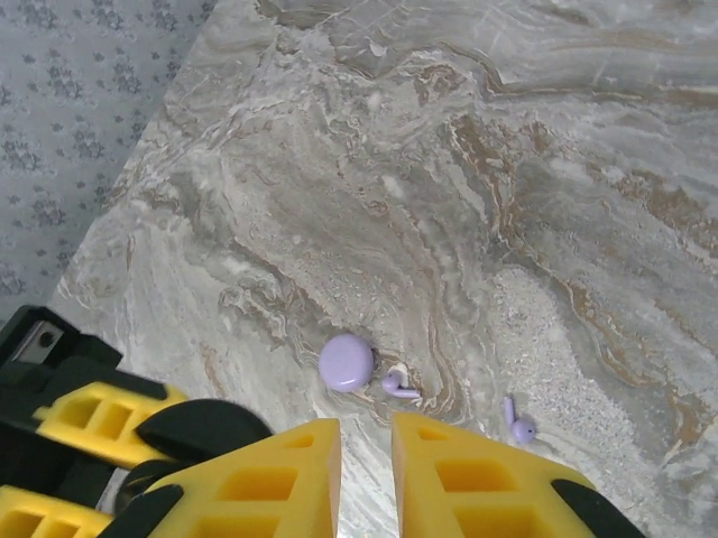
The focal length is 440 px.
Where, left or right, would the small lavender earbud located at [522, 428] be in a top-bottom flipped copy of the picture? Right.
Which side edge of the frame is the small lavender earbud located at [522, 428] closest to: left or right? Right.
